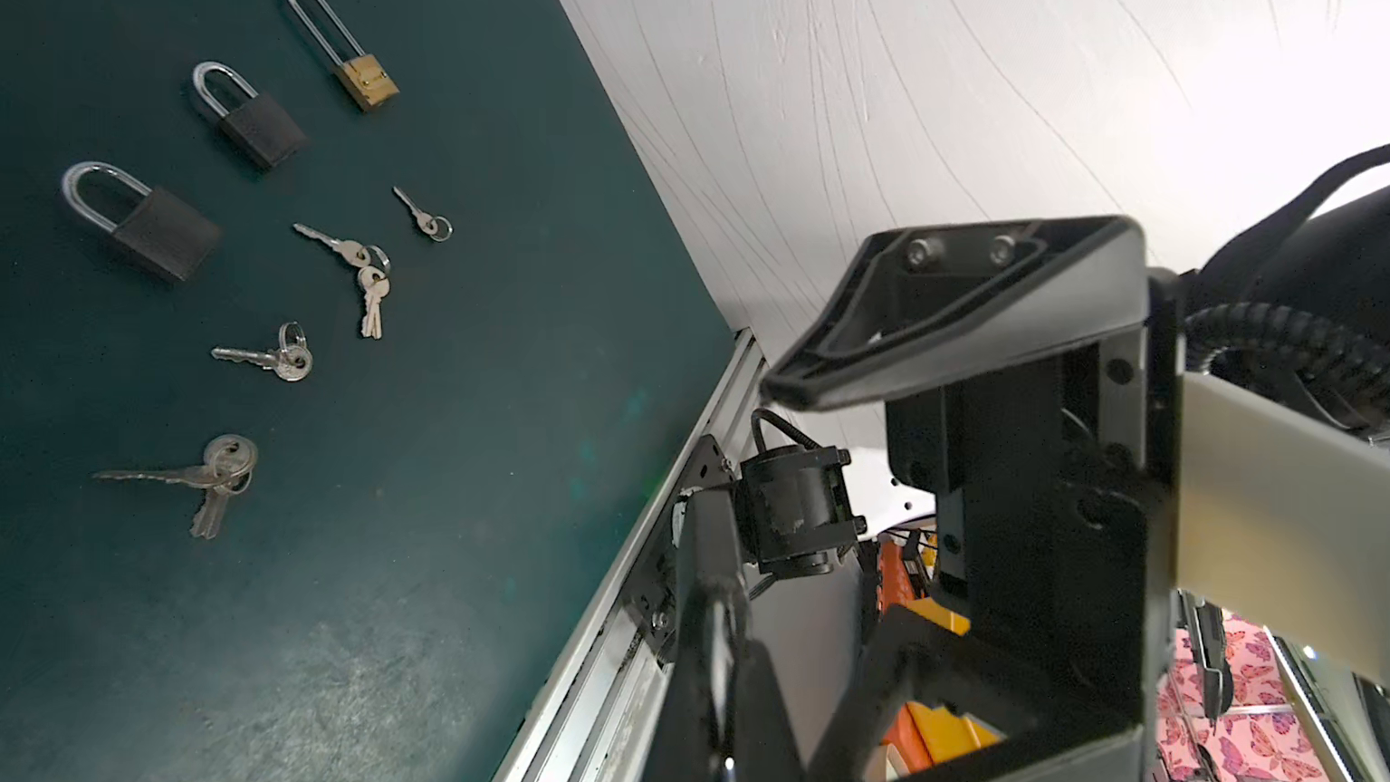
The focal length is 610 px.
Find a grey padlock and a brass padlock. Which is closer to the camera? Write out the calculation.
Grey padlock: at (167, 238), depth ≈ 25.8 cm
Brass padlock: at (360, 72), depth ≈ 37.0 cm
Depths: 25.8 < 37.0
Closer: grey padlock
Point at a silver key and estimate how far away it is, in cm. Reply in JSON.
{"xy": [288, 359], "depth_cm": 29.2}
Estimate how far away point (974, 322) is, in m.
0.12
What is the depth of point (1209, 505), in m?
0.14
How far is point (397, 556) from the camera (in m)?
0.31
